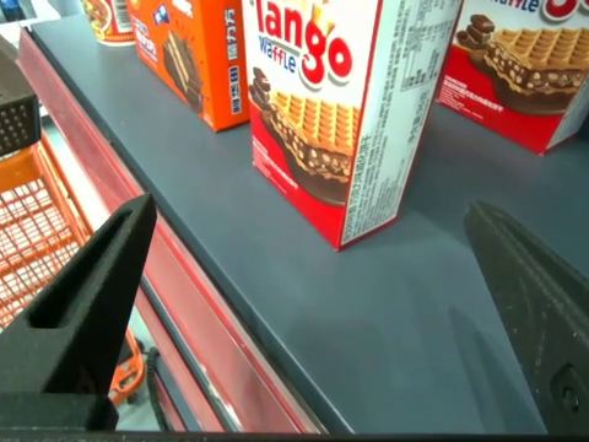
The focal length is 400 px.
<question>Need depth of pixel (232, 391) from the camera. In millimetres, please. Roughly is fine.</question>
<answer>I'd estimate 216 mm.</answer>
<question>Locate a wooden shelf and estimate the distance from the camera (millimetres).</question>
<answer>I don't see a wooden shelf.</answer>
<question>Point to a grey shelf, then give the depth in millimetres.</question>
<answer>(421, 306), 222 mm</answer>
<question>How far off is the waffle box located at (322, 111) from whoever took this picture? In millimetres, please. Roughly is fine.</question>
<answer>About 209 mm from the camera.</answer>
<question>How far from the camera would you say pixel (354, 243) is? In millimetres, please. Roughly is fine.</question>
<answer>Pixel (354, 243) sits about 251 mm away.</answer>
